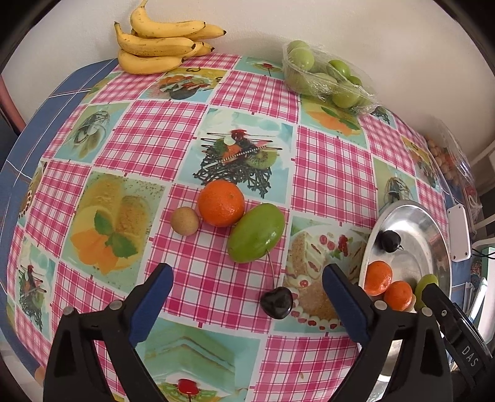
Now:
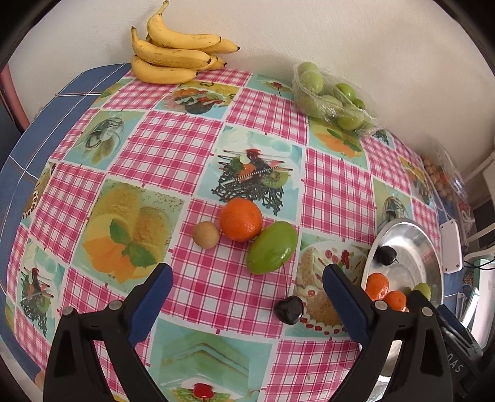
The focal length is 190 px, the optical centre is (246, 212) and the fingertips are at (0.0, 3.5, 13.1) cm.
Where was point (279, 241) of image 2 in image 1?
[263, 225]
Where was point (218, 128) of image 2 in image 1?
[202, 111]
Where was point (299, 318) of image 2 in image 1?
[288, 311]
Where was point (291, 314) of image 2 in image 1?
[279, 308]
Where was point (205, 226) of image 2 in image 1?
[183, 212]
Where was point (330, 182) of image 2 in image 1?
[325, 161]
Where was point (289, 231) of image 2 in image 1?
[274, 214]
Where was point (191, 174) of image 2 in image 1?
[172, 159]
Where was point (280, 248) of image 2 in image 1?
[264, 232]
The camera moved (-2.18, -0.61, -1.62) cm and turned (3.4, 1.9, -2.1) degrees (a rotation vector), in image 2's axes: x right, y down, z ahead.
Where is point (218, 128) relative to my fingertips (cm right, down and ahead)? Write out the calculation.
Match in image 1: (202, 111)
Lens distortion: too large to triangulate
Estimated depth ≈ 24.2 cm
Right of the camera ≈ -3.9 cm
Down from the camera ≈ -11.6 cm
From the fingertips = (right, down, depth) - fingertips = (-3.9, -11.6, 24.2) - (0.0, 3.5, 13.1) = (-3.9, -15.1, 11.1) cm
Between the fingers? no
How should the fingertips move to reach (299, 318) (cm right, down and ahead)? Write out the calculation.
Match in image 1: (288, 311)
Lens distortion: too large to triangulate
Estimated depth ≈ 15.0 cm
Right of the camera ≈ 4.8 cm
Down from the camera ≈ 9.7 cm
From the fingertips = (right, down, depth) - fingertips = (4.8, 9.7, 15.0) - (0.0, 3.5, 13.1) = (4.8, 6.2, 1.9) cm
Between the fingers? no
